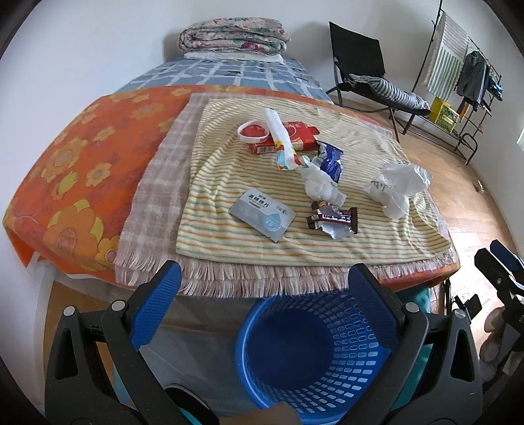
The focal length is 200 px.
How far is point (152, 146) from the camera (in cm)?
35.4
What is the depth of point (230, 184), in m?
0.300
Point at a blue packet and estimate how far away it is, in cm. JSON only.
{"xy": [331, 160], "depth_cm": 33.7}
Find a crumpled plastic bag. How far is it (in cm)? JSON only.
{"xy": [398, 188], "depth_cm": 27.6}
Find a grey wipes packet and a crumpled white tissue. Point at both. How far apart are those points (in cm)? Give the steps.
Grey wipes packet: at (262, 219), depth ≈ 26.9 cm
Crumpled white tissue: at (319, 183), depth ≈ 29.0 cm
Gap in the image plane ≈ 9.8 cm
Depth gap = 29.0 - 26.9 = 2.1 cm
Total distance = sqrt(gap in the image plane^2 + depth gap^2) = sqrt(9.8^2 + 2.1^2) = 10.0 cm
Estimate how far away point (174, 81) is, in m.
0.693
